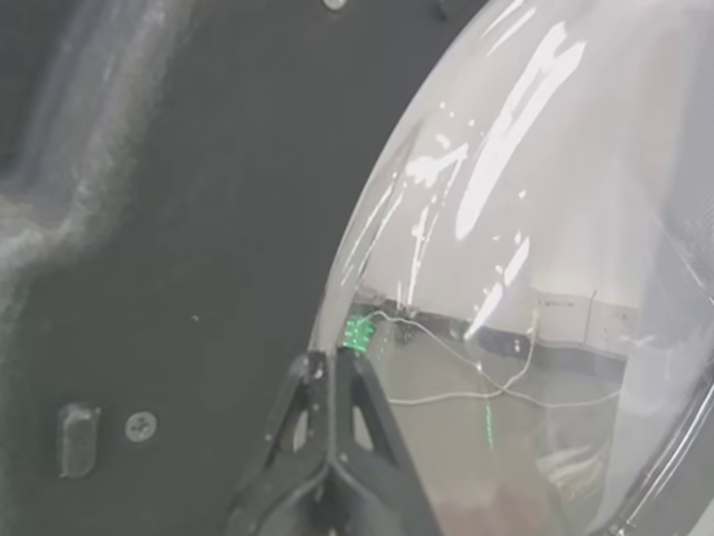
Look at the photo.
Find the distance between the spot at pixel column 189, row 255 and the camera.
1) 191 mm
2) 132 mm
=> 2) 132 mm
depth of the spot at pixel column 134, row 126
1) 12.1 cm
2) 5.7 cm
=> 1) 12.1 cm
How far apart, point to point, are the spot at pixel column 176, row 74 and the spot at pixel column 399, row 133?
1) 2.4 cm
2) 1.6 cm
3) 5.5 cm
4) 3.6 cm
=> 3) 5.5 cm
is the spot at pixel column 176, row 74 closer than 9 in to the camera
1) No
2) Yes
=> 2) Yes
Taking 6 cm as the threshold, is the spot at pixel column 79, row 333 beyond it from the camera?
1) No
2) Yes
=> 2) Yes
